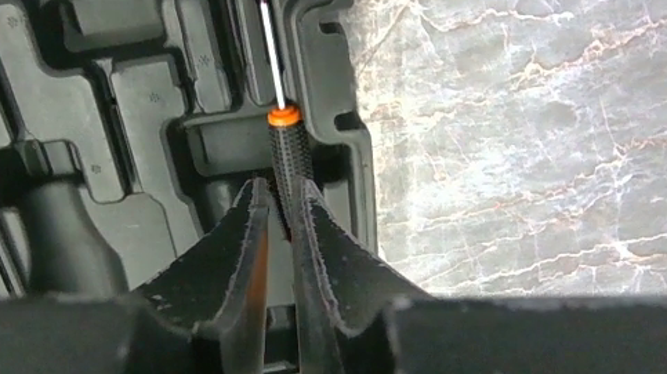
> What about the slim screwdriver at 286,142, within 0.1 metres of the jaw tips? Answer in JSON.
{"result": true}
